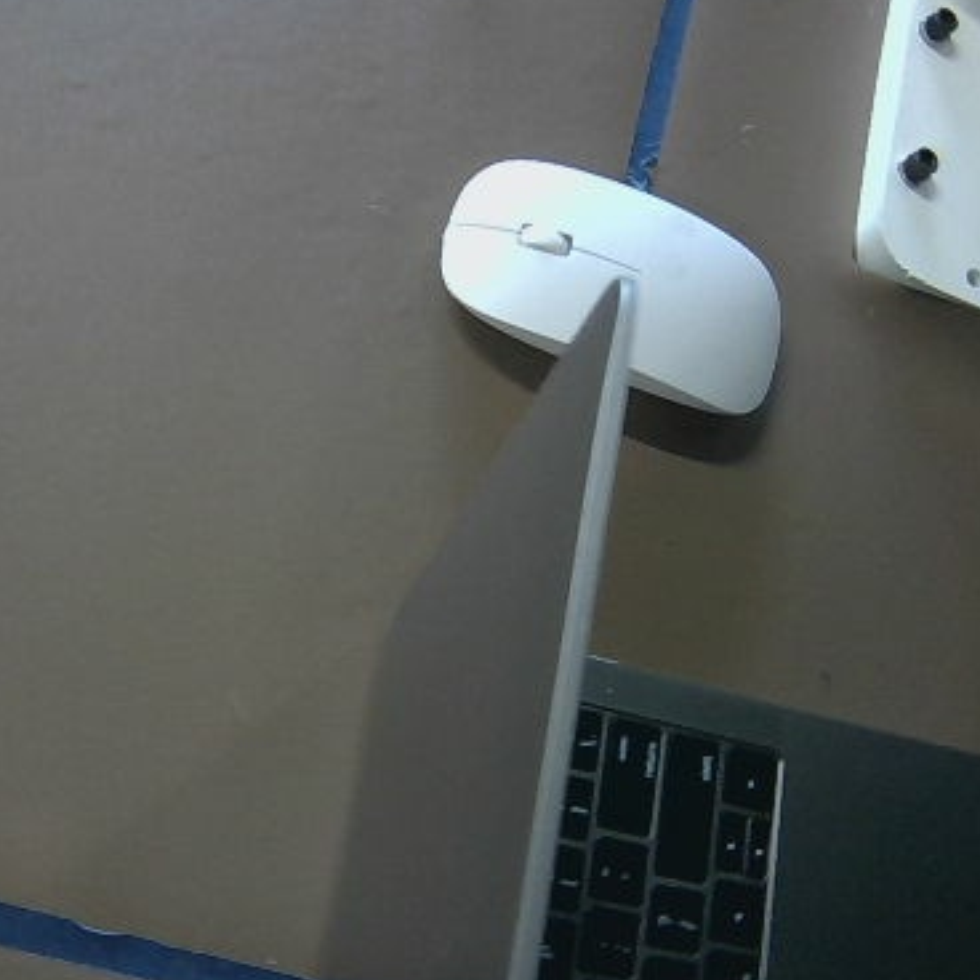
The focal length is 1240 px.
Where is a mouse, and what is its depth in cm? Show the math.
Position in the image: (539, 241)
Opposite edges: (451, 212), (779, 345)
Size in pixels = sqrt((779 - 451)**2 + (345 - 212)**2) = 354 px
Real size ~ 10.9 cm
Depth = focal length * real size / size in pixels = 1240 * 10.9 / 354 = 38.2 cm
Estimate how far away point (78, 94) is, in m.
0.352
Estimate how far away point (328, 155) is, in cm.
37.1
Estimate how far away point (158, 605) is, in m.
0.327
